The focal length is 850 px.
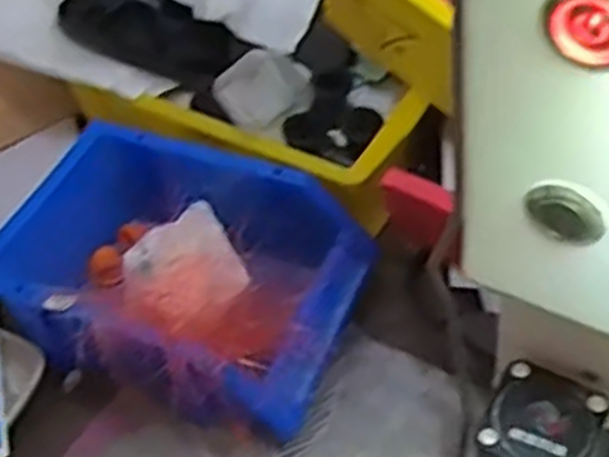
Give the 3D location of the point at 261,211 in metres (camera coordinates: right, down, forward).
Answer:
(-0.022, -0.010, 0.460)

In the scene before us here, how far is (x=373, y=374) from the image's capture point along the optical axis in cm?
46.9

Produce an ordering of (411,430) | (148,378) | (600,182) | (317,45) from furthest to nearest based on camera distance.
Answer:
(317,45), (411,430), (148,378), (600,182)

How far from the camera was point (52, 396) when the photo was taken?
47.4cm

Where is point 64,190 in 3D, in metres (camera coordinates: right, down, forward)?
(-0.133, -0.022, 0.486)

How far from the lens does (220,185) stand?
1.582 feet

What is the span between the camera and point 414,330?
481mm

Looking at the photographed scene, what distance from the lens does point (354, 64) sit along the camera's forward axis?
55.7 centimetres

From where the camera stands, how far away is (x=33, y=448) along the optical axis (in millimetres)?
458

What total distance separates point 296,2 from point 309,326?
0.779 ft

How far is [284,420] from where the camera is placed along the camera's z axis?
1.387 feet

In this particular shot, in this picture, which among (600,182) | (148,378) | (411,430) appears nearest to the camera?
(600,182)

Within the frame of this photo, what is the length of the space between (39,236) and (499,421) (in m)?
0.277

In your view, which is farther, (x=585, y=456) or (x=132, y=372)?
(x=132, y=372)

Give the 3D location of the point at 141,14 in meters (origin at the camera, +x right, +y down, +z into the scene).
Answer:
(-0.111, -0.147, 0.580)

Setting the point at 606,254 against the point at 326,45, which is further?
the point at 326,45

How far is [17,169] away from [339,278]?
0.285m

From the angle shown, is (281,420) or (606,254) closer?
(606,254)

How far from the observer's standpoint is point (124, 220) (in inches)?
20.44

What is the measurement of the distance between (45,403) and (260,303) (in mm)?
127

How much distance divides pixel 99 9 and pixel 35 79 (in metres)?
0.063

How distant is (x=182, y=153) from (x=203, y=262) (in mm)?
74

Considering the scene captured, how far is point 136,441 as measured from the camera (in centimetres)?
46.1
